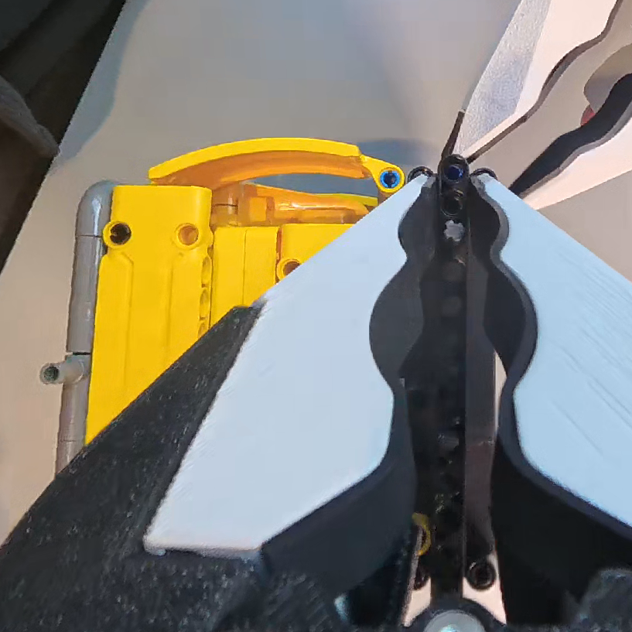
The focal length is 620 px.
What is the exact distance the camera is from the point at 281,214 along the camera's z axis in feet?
0.553

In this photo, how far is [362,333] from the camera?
0.091 m

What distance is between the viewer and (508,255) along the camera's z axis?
0.333 ft

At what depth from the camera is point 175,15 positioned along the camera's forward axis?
0.258m

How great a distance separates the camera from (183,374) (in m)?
0.091

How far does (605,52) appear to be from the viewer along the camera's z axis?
0.232 m

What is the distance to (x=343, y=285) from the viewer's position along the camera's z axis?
101 millimetres
